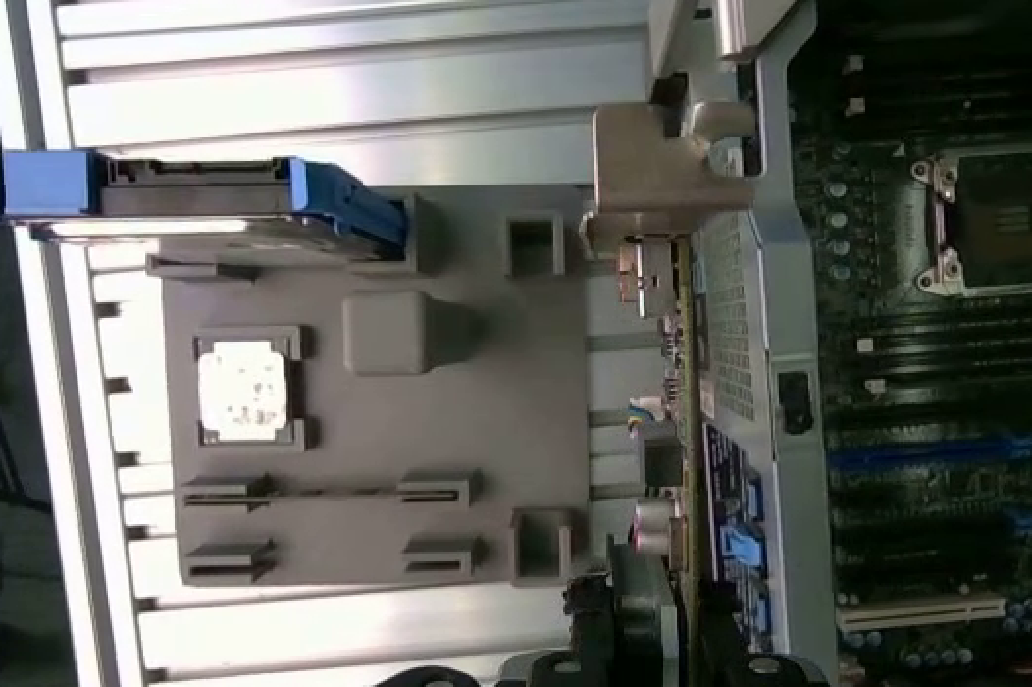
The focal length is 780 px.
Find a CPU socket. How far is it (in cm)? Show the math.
Position in the image: (1013, 207)
Edge pixels: (1003, 149), (1011, 292)
Apparent size = sqrt((1011 - 1003)^2 + (292 - 149)^2) = 143 px
Real size ≈ 7.2 cm
Distance = focal length * real size / apparent size = 780 * 7.2 / 143 = 39.3 cm
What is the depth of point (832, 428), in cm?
39.6
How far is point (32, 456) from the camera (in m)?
1.213
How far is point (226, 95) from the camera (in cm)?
39.7
